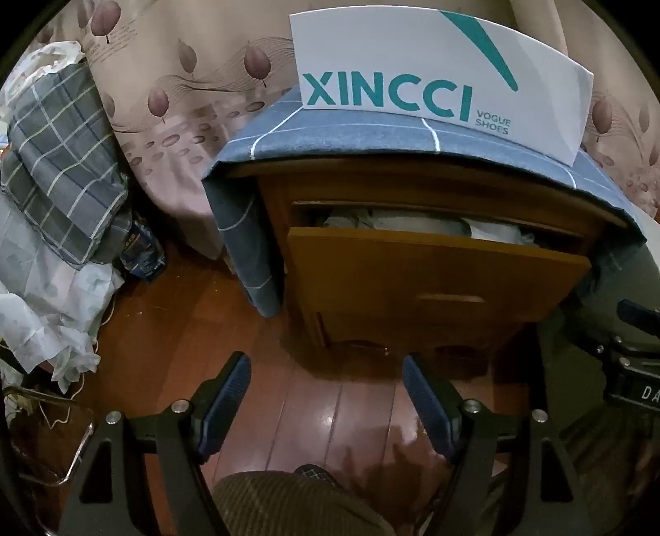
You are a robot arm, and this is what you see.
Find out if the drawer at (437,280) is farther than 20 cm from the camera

Yes.

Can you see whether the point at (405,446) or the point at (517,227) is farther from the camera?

The point at (405,446).

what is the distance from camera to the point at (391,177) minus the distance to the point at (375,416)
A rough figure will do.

-26 cm.

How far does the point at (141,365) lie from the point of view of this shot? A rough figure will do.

58 cm.

